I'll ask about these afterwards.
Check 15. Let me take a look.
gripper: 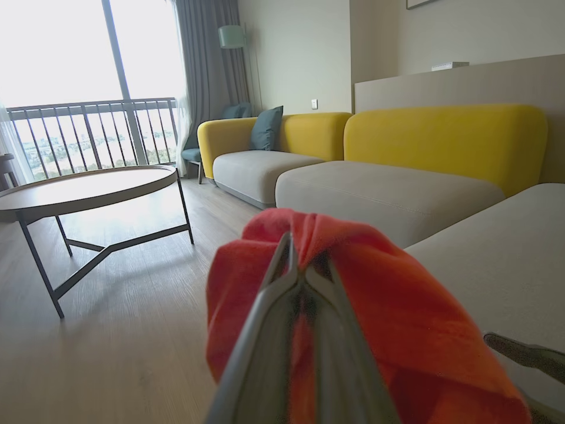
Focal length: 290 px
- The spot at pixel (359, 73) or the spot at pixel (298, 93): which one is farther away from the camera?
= spot at pixel (298, 93)
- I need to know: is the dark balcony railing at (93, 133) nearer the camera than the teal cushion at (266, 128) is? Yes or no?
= No.
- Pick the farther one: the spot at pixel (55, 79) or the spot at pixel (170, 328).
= spot at pixel (55, 79)
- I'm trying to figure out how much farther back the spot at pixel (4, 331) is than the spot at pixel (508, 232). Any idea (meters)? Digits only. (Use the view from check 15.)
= 0.51
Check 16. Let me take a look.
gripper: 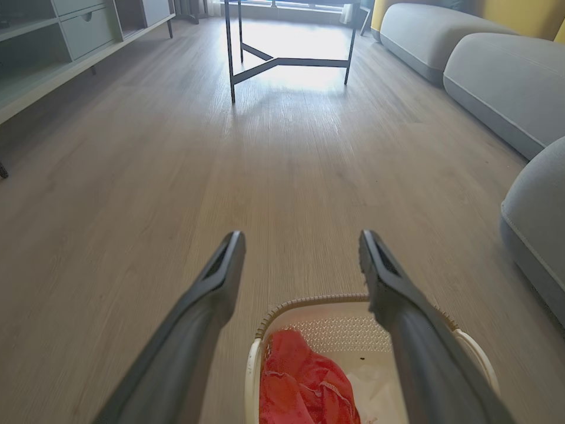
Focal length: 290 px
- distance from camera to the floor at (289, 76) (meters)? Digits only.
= 1.66
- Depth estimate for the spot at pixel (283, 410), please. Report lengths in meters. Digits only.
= 0.36
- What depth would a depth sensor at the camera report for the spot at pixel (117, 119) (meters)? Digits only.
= 1.21
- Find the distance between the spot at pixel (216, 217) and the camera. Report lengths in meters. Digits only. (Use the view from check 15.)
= 2.11
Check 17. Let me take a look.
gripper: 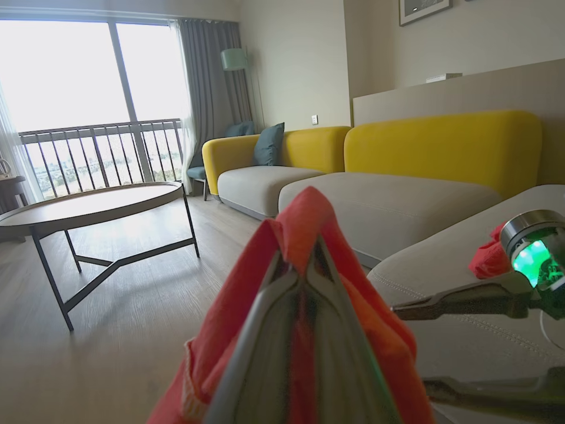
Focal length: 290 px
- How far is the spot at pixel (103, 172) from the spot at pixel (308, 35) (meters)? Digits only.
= 2.62
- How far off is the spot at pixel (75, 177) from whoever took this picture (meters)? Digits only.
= 3.23
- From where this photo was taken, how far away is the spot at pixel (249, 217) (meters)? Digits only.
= 2.37
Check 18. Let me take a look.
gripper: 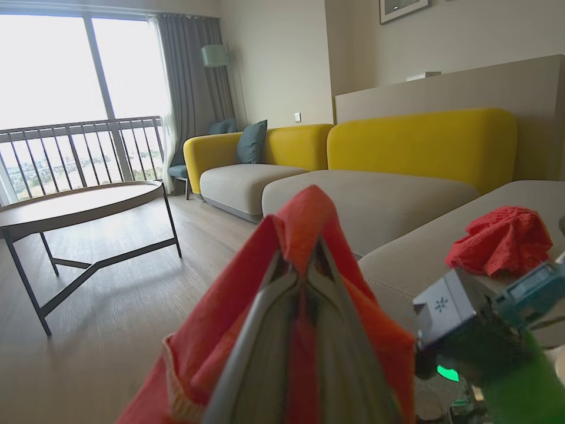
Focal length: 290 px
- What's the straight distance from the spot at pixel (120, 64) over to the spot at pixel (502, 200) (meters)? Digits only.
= 3.79
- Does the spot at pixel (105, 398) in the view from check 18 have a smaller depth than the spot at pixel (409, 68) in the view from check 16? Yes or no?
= Yes.
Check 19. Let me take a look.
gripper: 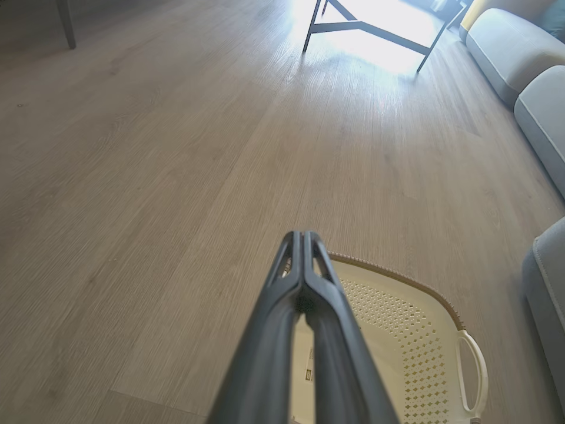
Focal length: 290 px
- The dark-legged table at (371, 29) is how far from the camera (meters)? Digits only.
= 1.39
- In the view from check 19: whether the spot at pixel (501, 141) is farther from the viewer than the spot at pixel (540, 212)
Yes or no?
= Yes.
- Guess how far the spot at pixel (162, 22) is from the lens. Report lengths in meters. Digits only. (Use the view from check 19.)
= 1.15
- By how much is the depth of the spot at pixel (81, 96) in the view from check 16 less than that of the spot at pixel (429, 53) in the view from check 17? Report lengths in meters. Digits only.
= 0.47
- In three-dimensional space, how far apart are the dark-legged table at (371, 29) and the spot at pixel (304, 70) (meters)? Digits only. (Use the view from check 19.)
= 0.54
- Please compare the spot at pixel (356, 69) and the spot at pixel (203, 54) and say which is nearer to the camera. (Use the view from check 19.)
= spot at pixel (203, 54)
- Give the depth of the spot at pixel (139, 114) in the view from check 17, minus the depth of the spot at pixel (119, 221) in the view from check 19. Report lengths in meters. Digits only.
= 2.82
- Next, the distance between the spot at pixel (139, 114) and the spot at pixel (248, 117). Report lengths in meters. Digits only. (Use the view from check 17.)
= 1.24
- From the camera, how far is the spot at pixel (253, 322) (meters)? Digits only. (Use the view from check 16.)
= 0.57
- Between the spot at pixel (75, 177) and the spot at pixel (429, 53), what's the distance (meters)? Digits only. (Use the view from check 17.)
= 3.57
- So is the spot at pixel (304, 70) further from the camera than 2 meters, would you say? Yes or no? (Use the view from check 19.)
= No.
